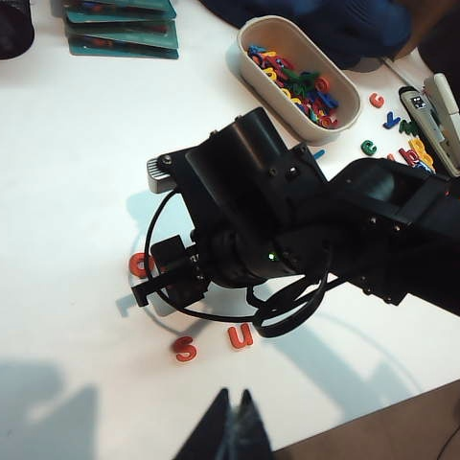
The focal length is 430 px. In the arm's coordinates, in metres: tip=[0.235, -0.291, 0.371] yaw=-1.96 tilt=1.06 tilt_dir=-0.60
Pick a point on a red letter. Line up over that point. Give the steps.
Red letter: pixel (182, 345)
Spot straight below the gripper: (119, 457)
Error right in the picture ≈ 0.040 m
Error up in the picture ≈ 0.097 m
Picture right, in the arm's axes = (cos(yaw), sin(yaw)) = (cos(-1.96), sin(-1.96)) = (-0.379, -0.925)
Picture up, in the arm's axes = (-sin(yaw), cos(yaw)) = (0.925, -0.379)
Move = error right × picture right + error up × picture up = 0.040 × (-0.379, -0.925) + 0.097 × (0.925, -0.379) = (0.075, -0.074) m
Target = tip + move = (0.235, -0.291) + (0.075, -0.074) = (0.310, -0.365) m
Distance to move = √(0.075² + (-0.074)²) = 0.105 m
Lined up before moving (within 0.02 m)? 0.105 ≥ 0.02, so no
